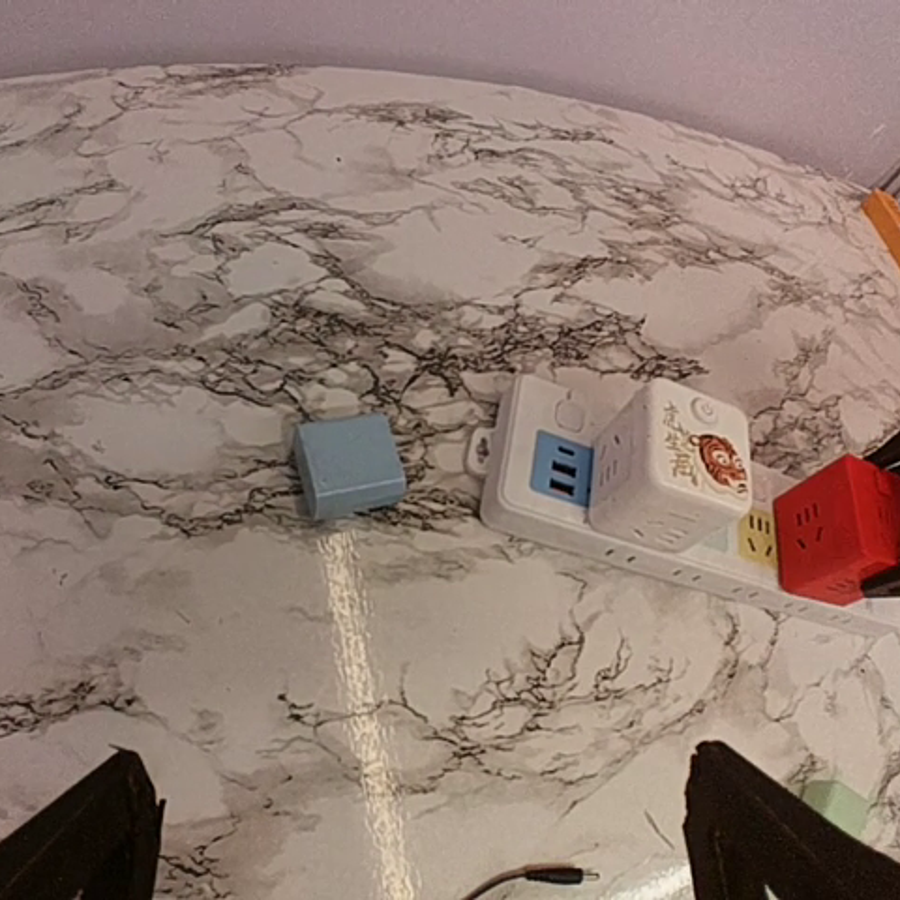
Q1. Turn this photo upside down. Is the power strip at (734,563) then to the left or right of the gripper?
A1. left

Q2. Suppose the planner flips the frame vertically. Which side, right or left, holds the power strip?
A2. right

